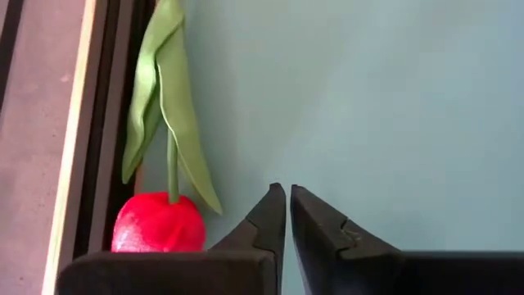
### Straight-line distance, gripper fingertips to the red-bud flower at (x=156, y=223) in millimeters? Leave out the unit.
53

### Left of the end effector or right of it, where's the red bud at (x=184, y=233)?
left

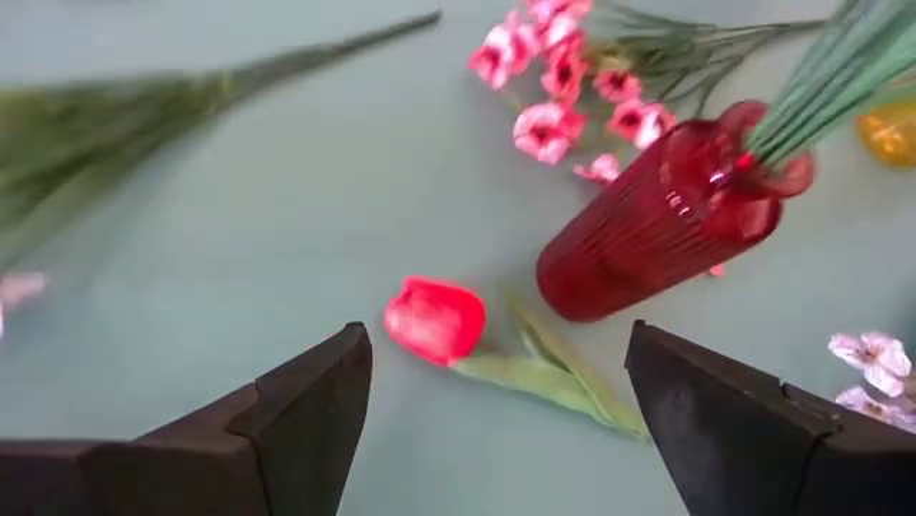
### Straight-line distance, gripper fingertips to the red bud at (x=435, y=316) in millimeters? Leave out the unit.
106

